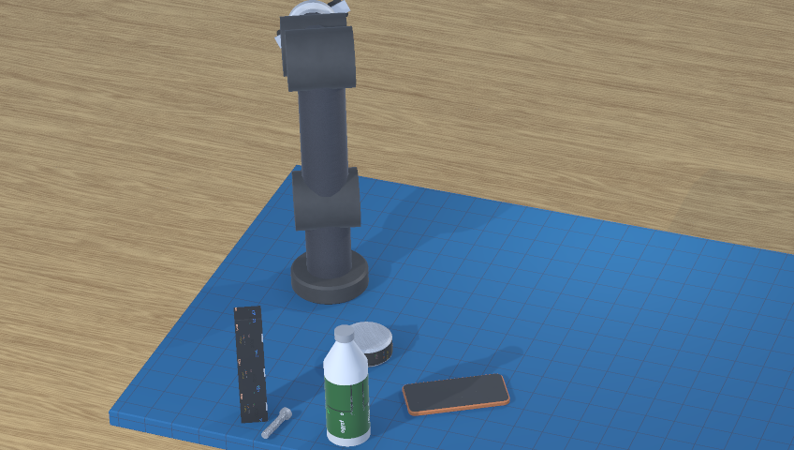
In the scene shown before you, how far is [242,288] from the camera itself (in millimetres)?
5054

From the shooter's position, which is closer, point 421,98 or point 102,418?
point 102,418

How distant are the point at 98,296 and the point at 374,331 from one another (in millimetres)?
1751

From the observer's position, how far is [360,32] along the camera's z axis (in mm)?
7456

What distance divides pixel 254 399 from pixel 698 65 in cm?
280.4

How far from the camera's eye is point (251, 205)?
268.10 inches

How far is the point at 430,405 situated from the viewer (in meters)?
4.753

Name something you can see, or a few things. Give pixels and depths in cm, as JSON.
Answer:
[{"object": "bottle", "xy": [346, 390], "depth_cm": 462.6}, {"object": "box", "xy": [251, 364], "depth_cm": 468.1}]

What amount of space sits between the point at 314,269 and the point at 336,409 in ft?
1.365

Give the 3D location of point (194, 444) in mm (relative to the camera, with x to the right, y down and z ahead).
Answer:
(-403, 436, 6075)

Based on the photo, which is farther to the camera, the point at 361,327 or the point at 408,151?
the point at 408,151

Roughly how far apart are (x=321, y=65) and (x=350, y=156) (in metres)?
2.217

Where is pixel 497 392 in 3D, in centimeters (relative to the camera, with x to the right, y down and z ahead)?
(15.7, 26.1, 477.8)

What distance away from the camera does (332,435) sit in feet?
15.368

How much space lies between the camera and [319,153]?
191.69 inches

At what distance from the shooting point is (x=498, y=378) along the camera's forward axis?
4809mm

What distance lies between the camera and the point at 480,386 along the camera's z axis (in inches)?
188.64

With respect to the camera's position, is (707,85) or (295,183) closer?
(295,183)
